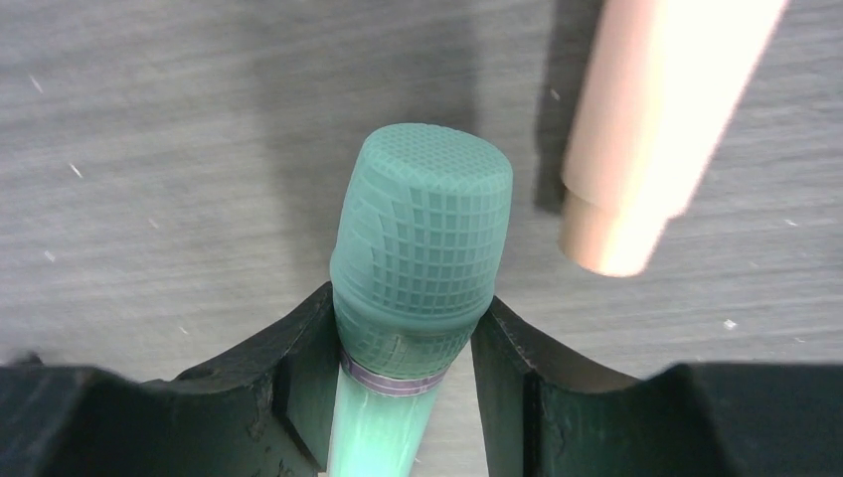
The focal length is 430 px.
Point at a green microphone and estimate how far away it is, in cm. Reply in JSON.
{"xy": [428, 196], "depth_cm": 9.3}
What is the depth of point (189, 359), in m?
0.18
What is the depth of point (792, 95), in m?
0.11
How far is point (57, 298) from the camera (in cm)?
16.9
